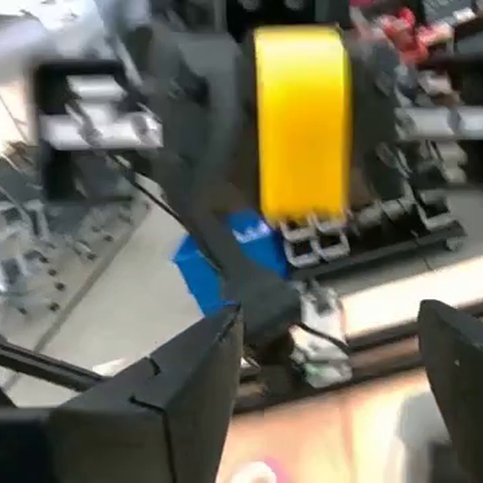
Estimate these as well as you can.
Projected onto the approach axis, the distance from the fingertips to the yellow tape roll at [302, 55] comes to 0.006 metres.
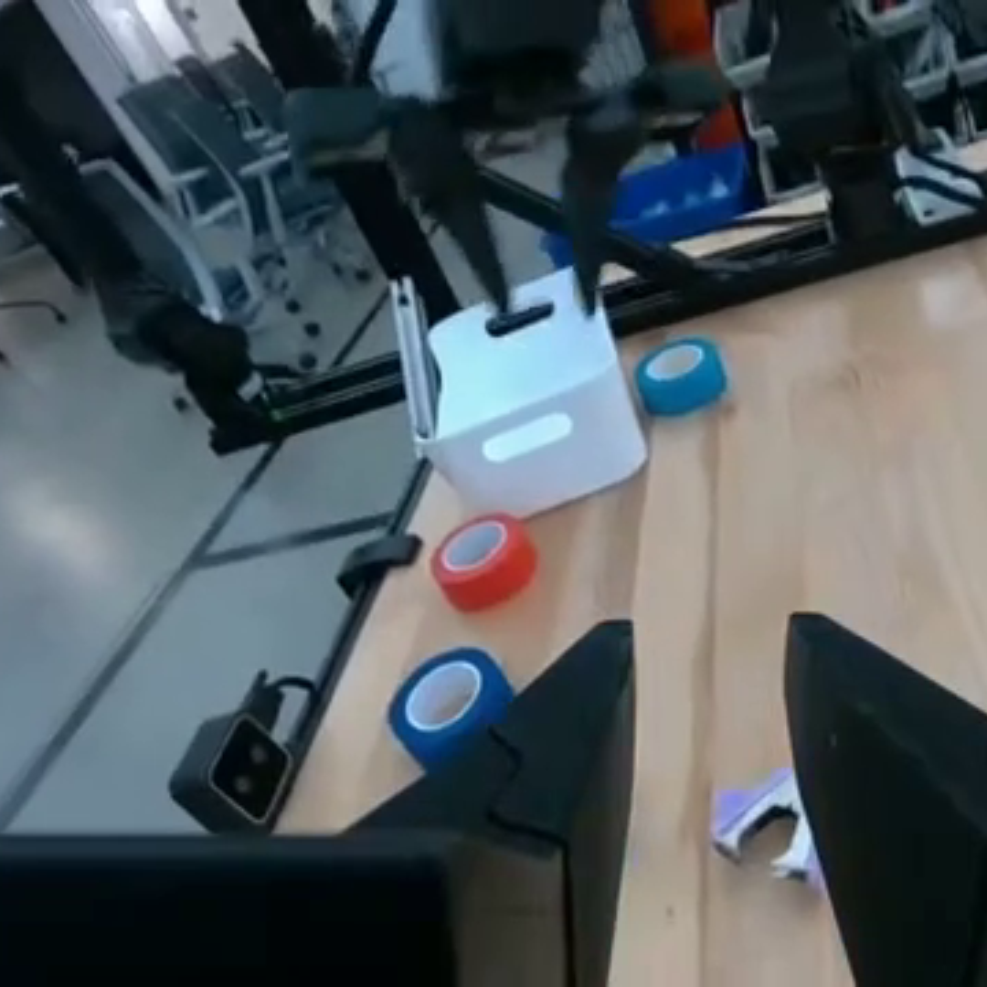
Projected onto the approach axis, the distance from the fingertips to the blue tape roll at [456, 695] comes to 0.287 metres.
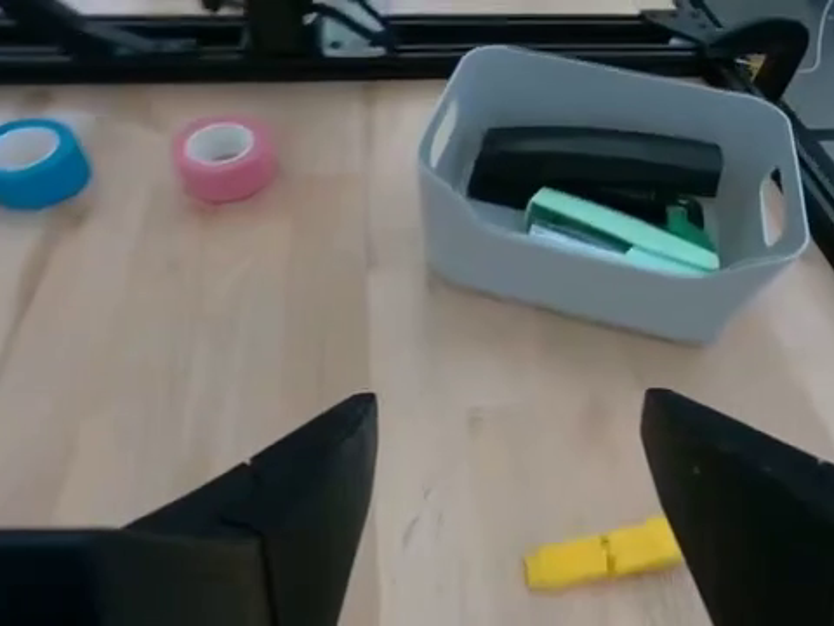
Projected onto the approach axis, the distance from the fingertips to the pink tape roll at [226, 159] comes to 0.289 metres.
